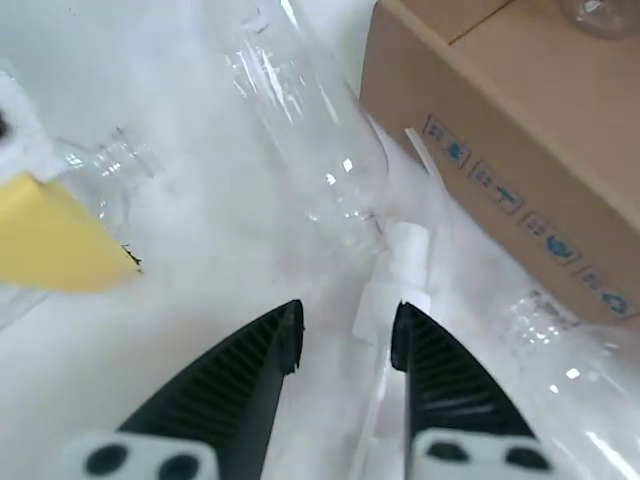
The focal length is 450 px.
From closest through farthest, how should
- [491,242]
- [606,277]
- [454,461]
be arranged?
[454,461]
[606,277]
[491,242]

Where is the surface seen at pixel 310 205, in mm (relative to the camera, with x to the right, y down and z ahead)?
(-8, -13, 172)

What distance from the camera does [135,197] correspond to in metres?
0.172

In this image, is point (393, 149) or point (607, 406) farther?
point (393, 149)

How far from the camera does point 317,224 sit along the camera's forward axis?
17.0 cm

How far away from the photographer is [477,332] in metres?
0.157

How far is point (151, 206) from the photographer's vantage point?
171 mm

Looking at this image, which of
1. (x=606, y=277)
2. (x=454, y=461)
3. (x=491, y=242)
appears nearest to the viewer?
(x=454, y=461)

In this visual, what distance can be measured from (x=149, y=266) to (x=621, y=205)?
0.486ft

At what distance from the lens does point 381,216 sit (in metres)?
0.171

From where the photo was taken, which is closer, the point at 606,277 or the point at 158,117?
the point at 606,277

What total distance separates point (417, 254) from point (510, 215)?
1.29 inches

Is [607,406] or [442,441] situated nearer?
[442,441]

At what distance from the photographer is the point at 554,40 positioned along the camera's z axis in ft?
0.631

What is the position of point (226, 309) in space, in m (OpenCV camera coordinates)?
(-0.036, 0.024, 0.158)

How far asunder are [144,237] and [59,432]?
0.226 feet

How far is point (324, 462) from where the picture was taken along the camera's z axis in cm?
14.3

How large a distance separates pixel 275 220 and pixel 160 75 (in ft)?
0.273

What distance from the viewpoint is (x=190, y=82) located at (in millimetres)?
190

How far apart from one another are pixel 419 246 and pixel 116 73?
146mm

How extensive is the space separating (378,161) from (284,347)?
0.288 feet

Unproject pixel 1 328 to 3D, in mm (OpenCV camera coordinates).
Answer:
(-113, 30, 154)

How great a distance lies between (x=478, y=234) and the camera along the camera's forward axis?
16.9 centimetres
